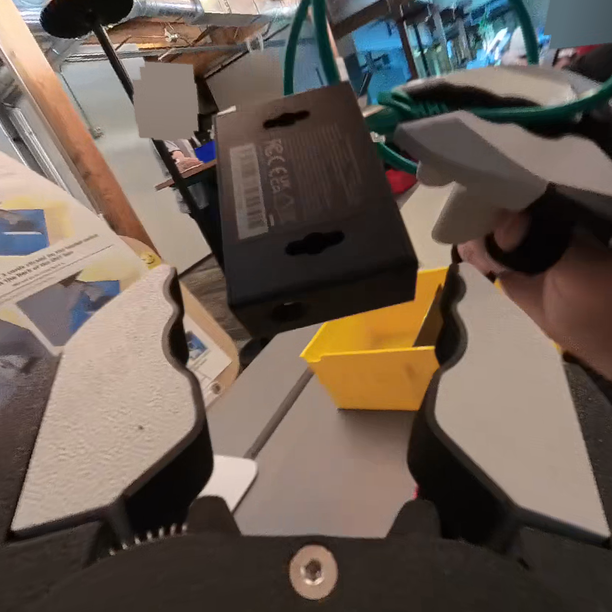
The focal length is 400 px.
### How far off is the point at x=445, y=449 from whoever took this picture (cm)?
6.9 centimeters

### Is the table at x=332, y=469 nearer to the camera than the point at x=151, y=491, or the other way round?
The point at x=151, y=491

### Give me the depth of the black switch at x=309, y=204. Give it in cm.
12.0 centimeters

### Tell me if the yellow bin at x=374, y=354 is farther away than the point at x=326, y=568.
Yes

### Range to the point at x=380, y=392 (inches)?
20.5 inches

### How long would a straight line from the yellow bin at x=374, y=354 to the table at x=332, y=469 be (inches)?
5.7 inches

